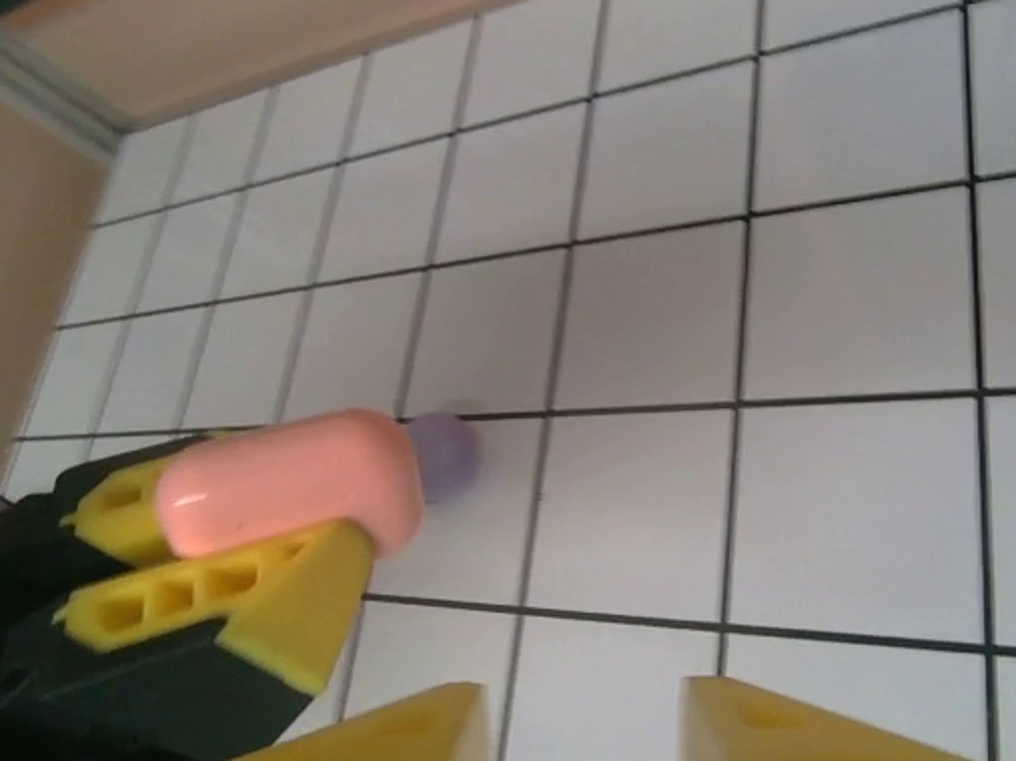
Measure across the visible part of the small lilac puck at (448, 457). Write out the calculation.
Actual size ≈ 4.5 cm
Opposite edges: (437, 413), (458, 495)
Size in pixels = √((458 − 437)² + (495 − 413)²) = 85 px
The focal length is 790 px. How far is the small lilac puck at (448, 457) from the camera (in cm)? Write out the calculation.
Depth = focal length × actual size ÷ size in pixels = 790 × 4.5 ÷ 85 = 41.8 cm
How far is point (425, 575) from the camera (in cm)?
41.1
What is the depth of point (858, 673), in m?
0.302
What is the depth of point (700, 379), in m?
0.376
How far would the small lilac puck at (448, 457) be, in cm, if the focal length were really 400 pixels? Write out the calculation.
Depth = focal length × actual size ÷ size in pixels = 400 × 4.5 ÷ 85 = 21.2 cm
